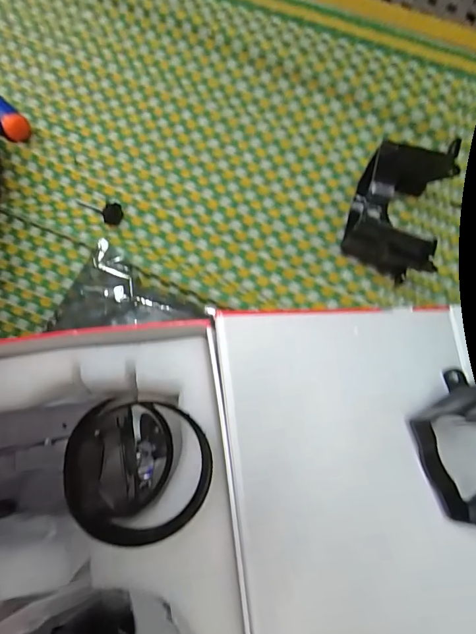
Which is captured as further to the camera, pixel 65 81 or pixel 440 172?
pixel 65 81

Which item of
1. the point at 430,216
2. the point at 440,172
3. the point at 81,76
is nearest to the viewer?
the point at 440,172

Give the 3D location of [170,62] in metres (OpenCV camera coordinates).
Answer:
(-0.069, -0.261, 0.407)

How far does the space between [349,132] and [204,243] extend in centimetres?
18.0

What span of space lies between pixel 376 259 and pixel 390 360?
0.320 ft

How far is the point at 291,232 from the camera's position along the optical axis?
37.0 centimetres

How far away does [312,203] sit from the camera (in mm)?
377

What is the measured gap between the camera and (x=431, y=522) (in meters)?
0.280

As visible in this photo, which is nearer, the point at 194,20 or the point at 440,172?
the point at 440,172

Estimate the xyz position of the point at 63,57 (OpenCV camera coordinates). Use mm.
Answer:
(-181, -269, 412)

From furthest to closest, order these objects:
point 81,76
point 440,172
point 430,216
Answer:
1. point 81,76
2. point 430,216
3. point 440,172

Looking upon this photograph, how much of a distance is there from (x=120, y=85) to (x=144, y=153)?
0.272 ft

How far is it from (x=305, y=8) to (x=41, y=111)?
0.960ft

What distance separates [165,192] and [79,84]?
0.154m

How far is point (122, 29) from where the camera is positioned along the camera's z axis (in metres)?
0.416

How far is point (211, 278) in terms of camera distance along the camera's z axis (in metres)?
0.355

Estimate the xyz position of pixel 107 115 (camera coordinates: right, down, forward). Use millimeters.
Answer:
(-132, -204, 402)

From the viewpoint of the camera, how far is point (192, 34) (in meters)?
0.398

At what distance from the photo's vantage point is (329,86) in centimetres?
38.4

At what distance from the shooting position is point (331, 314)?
286mm

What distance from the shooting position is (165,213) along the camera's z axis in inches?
14.73

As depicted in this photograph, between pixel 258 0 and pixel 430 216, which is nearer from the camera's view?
pixel 430 216
